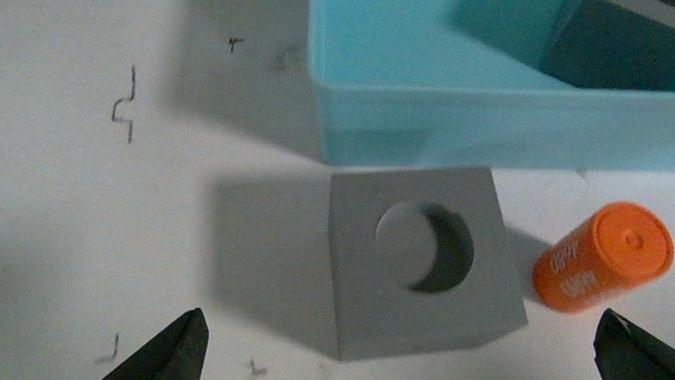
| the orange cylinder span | 9 cm |
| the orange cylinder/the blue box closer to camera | the orange cylinder |
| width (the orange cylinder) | 4 cm |
